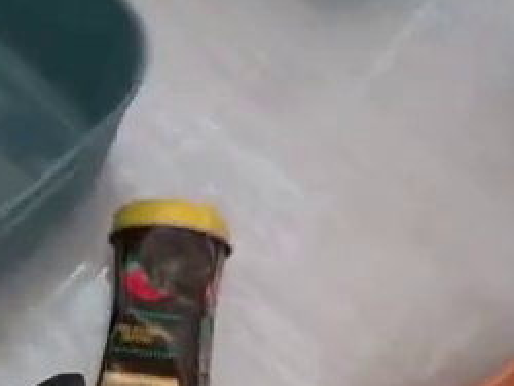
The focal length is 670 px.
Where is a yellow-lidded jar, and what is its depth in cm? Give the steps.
Position in the image: (157, 343)
Edge pixels: (107, 335), (209, 348)
Span in pixels = sqrt((209 - 107)^2 + (348 - 335)^2) = 103 px
Physical span: about 3.8 cm
Distance from the camera = focal length * physical span / span in pixels = 670 * 3.8 / 103 = 24.7 cm
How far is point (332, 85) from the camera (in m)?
0.341
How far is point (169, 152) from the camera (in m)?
0.312
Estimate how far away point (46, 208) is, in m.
0.254
